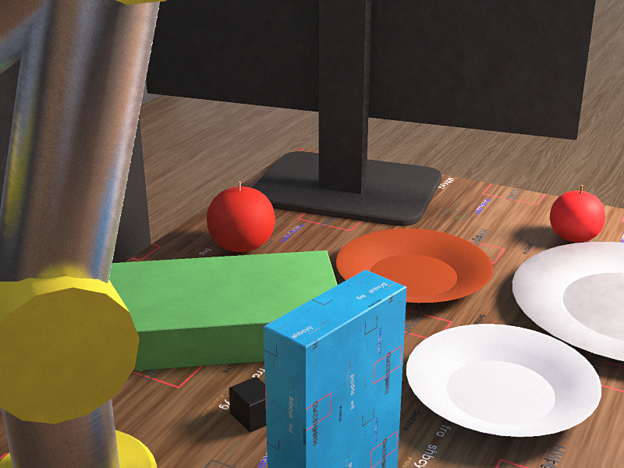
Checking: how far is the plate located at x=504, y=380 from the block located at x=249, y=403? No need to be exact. The distance from the plate located at x=504, y=380 to the block located at x=249, y=403 is 23 centimeters.
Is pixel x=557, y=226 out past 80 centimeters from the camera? yes
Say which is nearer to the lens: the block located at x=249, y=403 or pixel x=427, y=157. In the comparison between the block located at x=249, y=403 and pixel x=427, y=157, the closer to the camera is the block located at x=249, y=403.
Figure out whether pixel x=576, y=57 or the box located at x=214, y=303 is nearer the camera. Comparing how far the box located at x=214, y=303 and pixel x=576, y=57 are from the camera, the nearer is the box located at x=214, y=303.
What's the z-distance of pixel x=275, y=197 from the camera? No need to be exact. Pixel x=275, y=197 lies at roughly 112 centimeters from the camera.
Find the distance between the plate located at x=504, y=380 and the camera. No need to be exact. The scene depth at the plate located at x=504, y=380 is 79 centimeters.
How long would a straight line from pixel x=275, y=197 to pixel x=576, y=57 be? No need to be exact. From pixel x=275, y=197 to pixel x=576, y=57 it is 38 centimeters.
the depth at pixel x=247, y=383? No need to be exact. The distance from the camera to pixel x=247, y=383 is 75 centimeters.
